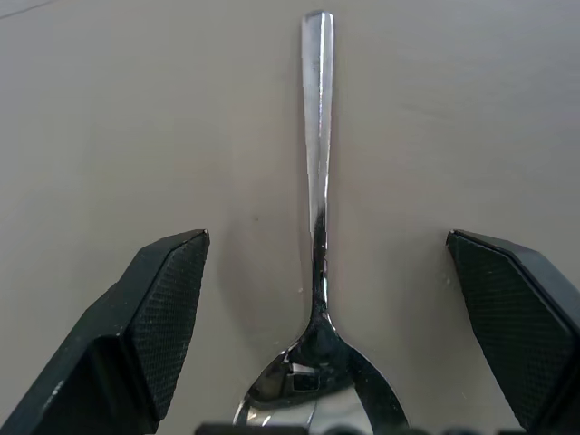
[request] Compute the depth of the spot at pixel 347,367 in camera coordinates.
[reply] It's roughly 9.2 cm from the lens.
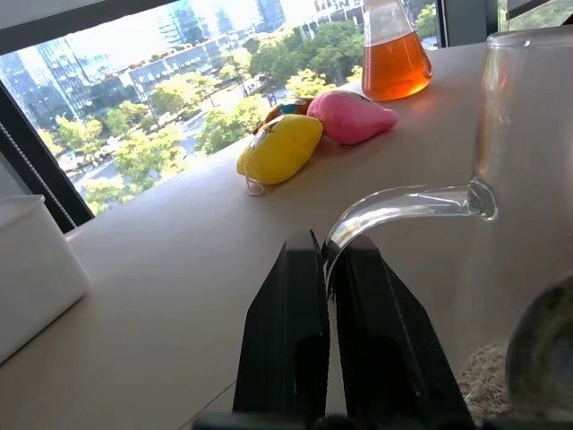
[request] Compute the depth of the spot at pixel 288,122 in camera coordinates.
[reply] It's roughly 38.5 cm from the lens.
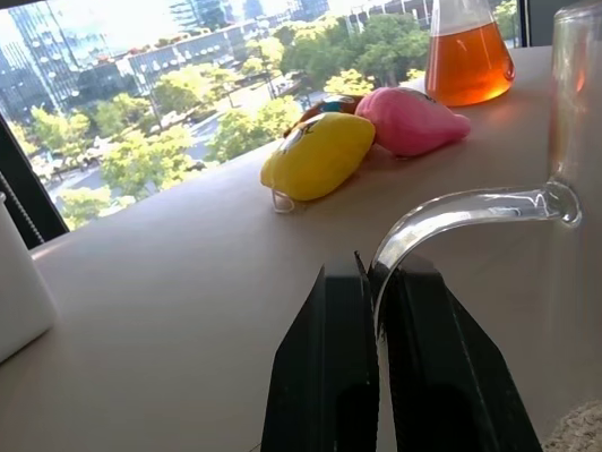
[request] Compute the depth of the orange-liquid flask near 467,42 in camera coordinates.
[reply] It's roughly 45.7 cm from the lens.
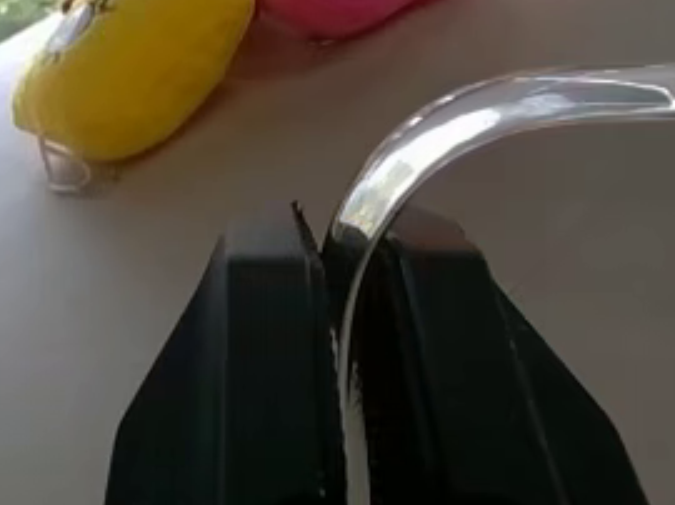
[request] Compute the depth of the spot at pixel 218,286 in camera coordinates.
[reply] It's roughly 7.8 cm from the lens.
